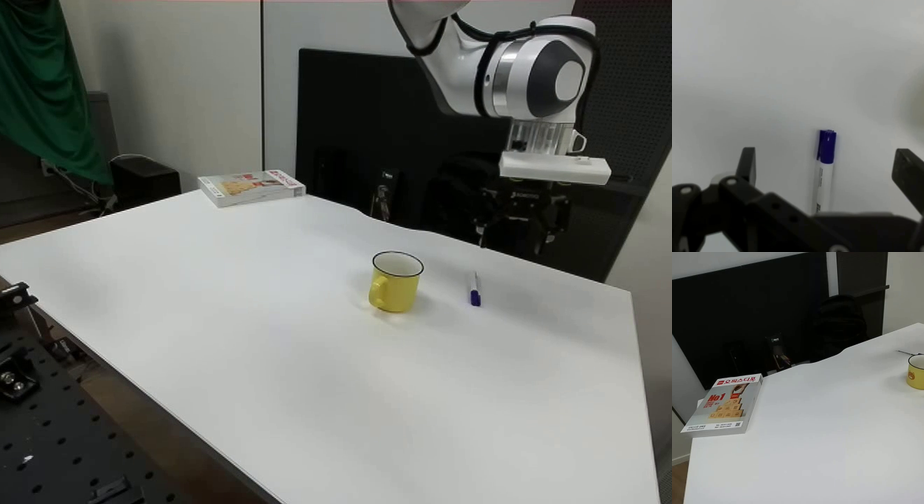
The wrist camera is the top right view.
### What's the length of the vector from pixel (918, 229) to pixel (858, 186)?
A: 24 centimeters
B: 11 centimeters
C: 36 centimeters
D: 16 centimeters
A

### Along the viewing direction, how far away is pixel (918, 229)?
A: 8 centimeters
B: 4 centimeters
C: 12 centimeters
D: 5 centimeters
A

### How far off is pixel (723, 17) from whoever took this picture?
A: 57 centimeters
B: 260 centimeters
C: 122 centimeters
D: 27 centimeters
D

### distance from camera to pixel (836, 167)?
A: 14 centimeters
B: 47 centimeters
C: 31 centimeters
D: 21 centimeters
C

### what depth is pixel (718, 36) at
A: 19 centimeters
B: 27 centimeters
B

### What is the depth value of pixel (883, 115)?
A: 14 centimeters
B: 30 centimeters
B

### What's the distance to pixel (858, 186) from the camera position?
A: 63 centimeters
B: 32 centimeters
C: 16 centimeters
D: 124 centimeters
B

